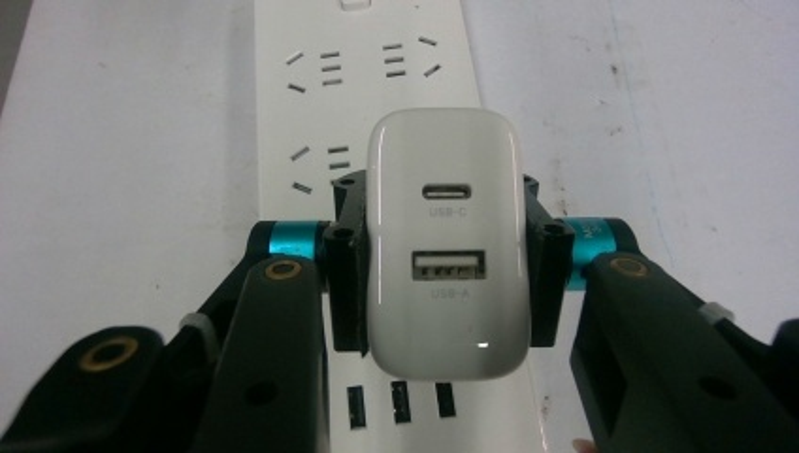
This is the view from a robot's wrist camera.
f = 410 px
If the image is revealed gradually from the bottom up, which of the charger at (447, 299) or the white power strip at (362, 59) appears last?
the white power strip
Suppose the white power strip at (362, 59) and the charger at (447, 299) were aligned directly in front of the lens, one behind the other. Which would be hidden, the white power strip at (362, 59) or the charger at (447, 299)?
the white power strip
